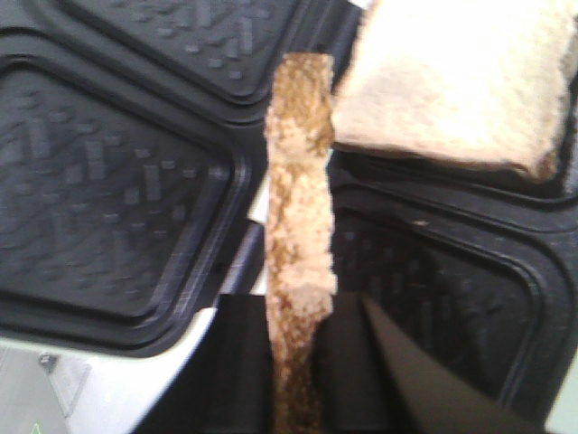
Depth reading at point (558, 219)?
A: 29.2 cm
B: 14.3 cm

B

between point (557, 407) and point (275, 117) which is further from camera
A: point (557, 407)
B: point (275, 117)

A

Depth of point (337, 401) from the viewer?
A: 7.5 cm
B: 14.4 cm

A

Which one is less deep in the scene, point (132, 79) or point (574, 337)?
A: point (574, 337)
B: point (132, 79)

A

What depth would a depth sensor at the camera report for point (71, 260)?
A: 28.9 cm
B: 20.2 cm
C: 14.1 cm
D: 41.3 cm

B

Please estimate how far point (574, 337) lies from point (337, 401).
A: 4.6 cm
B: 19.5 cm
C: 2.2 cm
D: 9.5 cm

D

